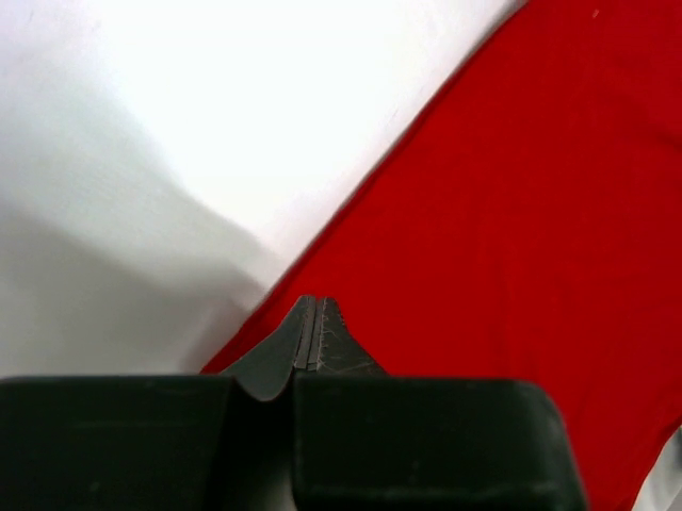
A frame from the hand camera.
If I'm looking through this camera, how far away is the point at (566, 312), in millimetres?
309 mm or so.
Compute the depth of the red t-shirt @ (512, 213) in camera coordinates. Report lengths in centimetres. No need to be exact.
About 25 cm from the camera.
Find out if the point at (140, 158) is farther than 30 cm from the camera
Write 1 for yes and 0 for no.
0
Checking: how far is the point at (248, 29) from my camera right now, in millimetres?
147 mm or so.
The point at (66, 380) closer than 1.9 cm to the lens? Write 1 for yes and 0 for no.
0
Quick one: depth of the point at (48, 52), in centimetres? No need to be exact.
Close to 12 cm.
